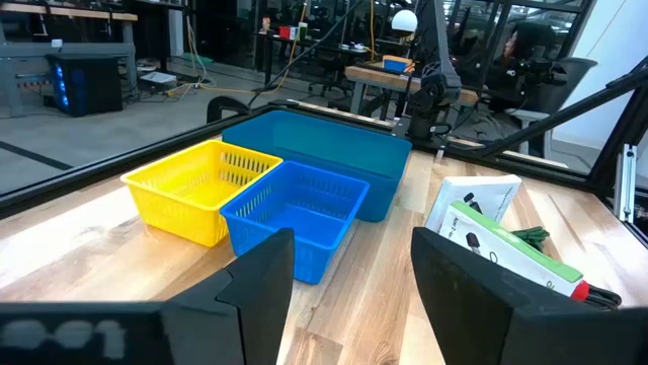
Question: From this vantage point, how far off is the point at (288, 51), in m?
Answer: About 4.336 meters from the camera.

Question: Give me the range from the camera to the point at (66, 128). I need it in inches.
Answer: I'd say 99.5 inches.

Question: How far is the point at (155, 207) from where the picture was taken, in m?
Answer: Somewhere near 0.323 meters.

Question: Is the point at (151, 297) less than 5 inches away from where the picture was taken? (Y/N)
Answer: N.

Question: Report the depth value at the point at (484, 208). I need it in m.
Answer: It's about 0.341 meters away.

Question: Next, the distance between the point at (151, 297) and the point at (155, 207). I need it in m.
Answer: The distance is about 0.093 meters.

